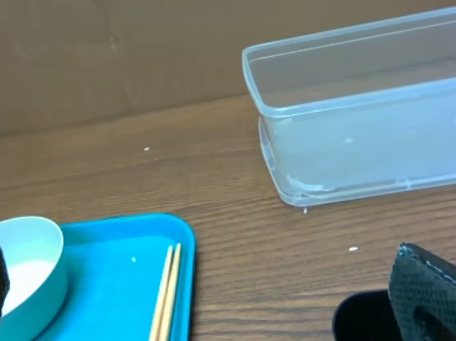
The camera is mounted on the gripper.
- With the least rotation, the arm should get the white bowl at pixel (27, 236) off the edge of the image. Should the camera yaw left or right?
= right
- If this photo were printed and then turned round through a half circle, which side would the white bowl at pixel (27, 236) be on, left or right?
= right
